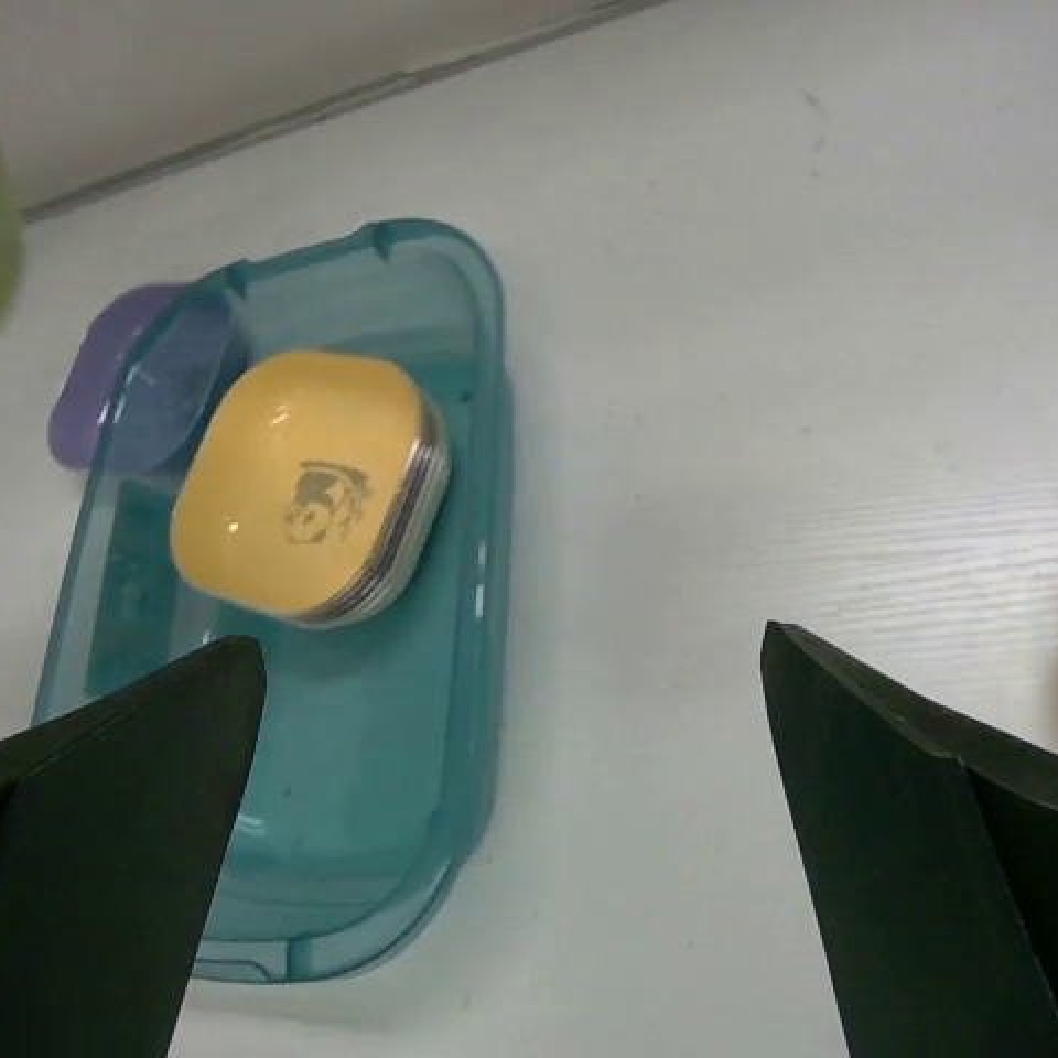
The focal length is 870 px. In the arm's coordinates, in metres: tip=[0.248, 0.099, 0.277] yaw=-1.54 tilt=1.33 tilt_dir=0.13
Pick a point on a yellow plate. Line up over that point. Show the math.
Yellow plate: pixel (289, 490)
Where the gripper would land: (768, 815)
Error right in the image ~ -0.234 m
Error up in the image ~ 0.180 m
Image right, in the arm's axes = (cos(yaw), sin(yaw)) = (cos(-1.54), sin(-1.54)) = (0.031, -1.000)
Image up, in the arm's axes = (-sin(yaw), cos(yaw)) = (1.000, 0.031)
Move = error right * image right + error up * image up = -0.234 * (0.031, -1.000) + 0.180 * (1.000, 0.031) = (0.173, 0.240) m
Target = tip + move = (0.248, 0.099) + (0.173, 0.240) = (0.421, 0.339) m
Distance to move = sqrt(0.173**2 + 0.240**2) = 0.296 m
Lined up to begin with (within 0.02 m)? 0.296 >= 0.02, so no
